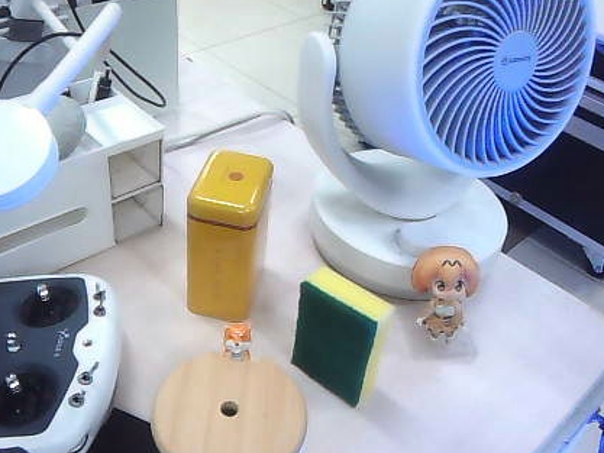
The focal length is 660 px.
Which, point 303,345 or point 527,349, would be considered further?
point 527,349

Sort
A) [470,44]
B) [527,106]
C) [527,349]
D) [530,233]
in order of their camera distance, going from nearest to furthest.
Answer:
[470,44] → [527,106] → [527,349] → [530,233]

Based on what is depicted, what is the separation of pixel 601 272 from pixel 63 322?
1652 millimetres

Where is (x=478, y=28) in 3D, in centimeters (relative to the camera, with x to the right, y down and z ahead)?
(13.6, -15.3, 52.0)

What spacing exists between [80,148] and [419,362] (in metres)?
0.37

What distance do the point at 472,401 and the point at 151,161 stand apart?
37.7 centimetres

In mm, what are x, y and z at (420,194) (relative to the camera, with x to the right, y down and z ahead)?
(120, -32, 669)

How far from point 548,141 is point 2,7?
0.55 m

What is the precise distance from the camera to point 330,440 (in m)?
0.53

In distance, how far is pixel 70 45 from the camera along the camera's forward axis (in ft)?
2.20

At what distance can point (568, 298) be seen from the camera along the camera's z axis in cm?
69.0

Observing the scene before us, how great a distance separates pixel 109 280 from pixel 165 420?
248 millimetres

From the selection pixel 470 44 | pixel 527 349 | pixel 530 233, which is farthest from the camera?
pixel 530 233

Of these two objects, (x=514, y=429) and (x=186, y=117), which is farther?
(x=186, y=117)

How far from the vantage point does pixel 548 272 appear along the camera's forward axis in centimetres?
183.0

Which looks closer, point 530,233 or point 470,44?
point 470,44

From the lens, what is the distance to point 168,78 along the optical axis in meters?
0.84

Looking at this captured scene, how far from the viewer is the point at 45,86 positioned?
0.37m

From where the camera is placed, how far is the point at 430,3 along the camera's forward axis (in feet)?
1.59

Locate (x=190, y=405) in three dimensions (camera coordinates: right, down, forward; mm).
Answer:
(-75, 122, 440)

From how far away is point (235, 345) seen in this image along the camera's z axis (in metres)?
0.47

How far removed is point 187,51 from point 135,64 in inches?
81.57

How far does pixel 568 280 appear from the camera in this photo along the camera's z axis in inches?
71.55
